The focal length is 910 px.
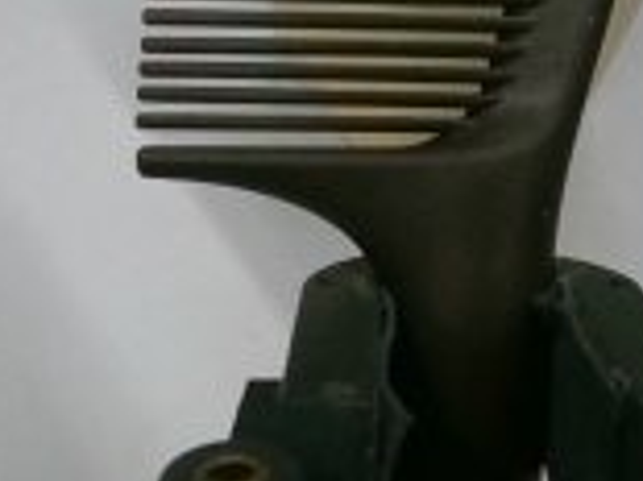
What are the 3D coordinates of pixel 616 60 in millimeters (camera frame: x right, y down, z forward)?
(97, -59, 292)

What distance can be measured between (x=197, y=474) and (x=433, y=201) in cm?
3.8

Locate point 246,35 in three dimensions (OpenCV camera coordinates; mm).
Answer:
(-8, -21, 96)

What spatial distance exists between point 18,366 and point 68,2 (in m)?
0.124

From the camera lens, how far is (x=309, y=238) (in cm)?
25.7

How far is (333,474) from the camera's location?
75mm

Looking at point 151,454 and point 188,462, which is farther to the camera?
point 151,454

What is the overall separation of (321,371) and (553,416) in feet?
0.090

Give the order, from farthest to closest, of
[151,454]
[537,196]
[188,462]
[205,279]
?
[205,279]
[151,454]
[537,196]
[188,462]

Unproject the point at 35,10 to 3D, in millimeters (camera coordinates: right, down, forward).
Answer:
(-89, -72, 295)

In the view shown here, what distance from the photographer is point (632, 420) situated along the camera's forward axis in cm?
7.1

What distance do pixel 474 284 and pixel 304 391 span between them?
0.025 metres

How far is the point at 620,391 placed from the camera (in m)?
0.074

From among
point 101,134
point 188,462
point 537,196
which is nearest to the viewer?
point 188,462

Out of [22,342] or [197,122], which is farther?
[22,342]

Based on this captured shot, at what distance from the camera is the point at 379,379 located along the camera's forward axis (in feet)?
0.260

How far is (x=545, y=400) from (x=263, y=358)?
151 mm

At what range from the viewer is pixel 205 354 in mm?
240

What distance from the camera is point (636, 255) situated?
0.257 meters

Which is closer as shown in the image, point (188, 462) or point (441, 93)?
point (188, 462)

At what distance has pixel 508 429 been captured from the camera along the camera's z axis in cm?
9.4

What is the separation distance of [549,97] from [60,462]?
0.570 ft

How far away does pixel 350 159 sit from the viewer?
9.4 centimetres
